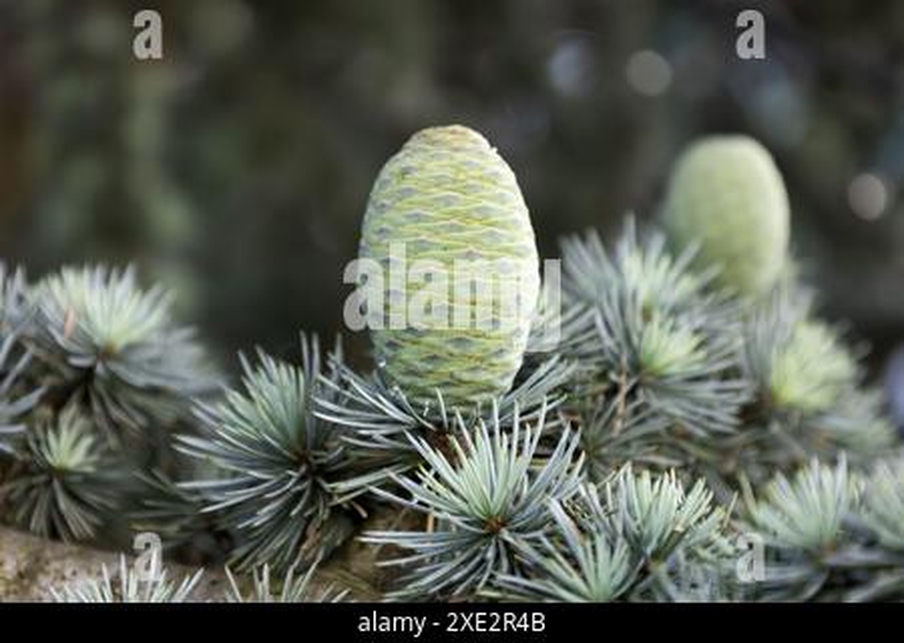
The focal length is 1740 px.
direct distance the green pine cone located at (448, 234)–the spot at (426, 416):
4.9 cm
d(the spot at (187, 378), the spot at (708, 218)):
18.4 cm
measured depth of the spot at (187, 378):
54.3 cm
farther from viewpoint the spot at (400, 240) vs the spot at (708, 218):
the spot at (708, 218)
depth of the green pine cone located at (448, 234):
44.7 cm
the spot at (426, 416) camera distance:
45.9 cm
